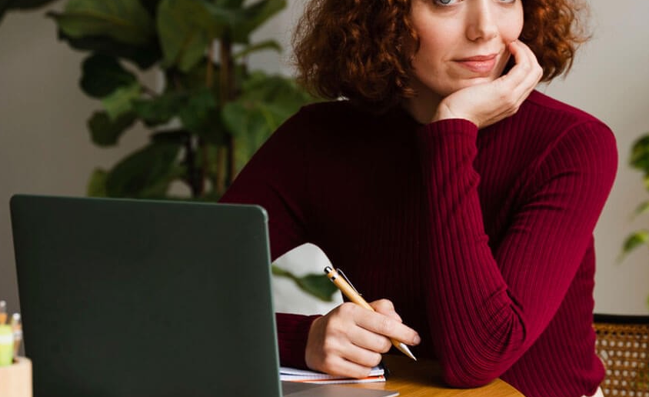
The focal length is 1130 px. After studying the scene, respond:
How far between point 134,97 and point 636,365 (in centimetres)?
171

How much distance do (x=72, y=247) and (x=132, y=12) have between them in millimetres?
2069

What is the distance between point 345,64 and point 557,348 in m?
0.54

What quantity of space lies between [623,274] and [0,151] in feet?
7.32

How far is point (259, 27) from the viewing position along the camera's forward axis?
10.4 ft

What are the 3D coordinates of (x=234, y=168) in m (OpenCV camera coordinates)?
(-0.25, -0.08, 3.12)

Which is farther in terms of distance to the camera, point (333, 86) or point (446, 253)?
point (333, 86)

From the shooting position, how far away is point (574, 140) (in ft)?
5.25

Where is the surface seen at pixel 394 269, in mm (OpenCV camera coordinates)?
(103, 104, 1664)

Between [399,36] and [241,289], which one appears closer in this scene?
[241,289]

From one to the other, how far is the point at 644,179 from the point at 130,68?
168 cm

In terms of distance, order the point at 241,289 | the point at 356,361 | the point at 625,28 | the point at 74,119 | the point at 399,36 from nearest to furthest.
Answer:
the point at 241,289
the point at 356,361
the point at 399,36
the point at 625,28
the point at 74,119

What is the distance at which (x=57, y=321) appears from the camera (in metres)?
1.21

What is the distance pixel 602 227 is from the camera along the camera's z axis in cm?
337

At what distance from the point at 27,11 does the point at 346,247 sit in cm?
223

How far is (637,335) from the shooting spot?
1.76 metres

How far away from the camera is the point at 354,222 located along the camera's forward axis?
68.2 inches

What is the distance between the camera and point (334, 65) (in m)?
1.83

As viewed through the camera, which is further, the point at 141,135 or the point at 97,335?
the point at 141,135

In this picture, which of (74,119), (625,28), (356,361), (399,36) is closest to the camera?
(356,361)

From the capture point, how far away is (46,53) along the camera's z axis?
400 cm

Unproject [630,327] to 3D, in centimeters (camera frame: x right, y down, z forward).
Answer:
(48, 20, 177)

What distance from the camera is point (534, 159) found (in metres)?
1.61
